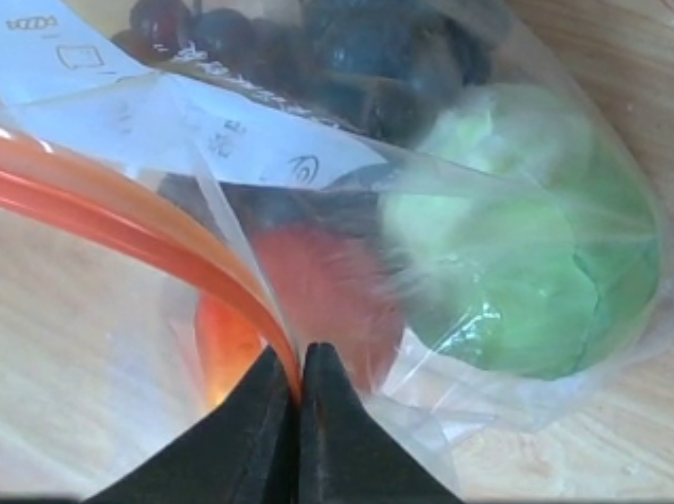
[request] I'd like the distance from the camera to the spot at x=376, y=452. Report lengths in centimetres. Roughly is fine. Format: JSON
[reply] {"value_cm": 9}
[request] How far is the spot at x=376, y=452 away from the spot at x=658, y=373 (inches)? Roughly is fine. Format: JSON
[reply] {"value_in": 10}
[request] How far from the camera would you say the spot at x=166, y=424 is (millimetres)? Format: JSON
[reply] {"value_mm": 403}
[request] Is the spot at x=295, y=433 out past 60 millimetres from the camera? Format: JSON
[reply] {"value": true}
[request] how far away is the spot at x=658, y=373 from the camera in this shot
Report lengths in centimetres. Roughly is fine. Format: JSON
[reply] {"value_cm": 31}
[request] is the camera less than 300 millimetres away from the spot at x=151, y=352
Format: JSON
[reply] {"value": false}
